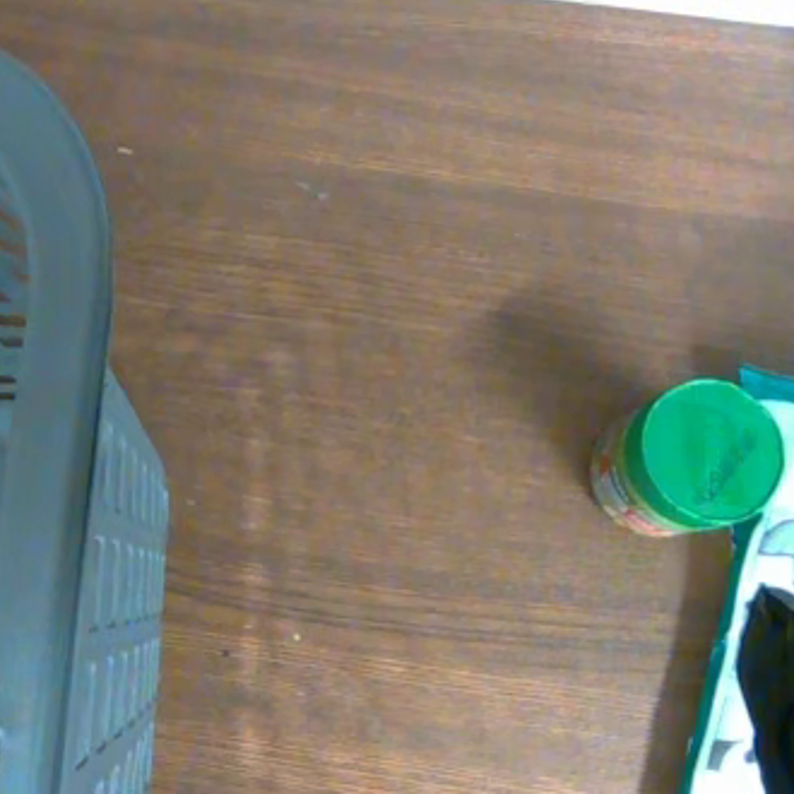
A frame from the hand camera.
Would a gripper entering from the left border of the photo reach the jar sooner than one entering from the right border? No.
Which half of a mirrored copy of this photo contains the jar, left or right? Left.
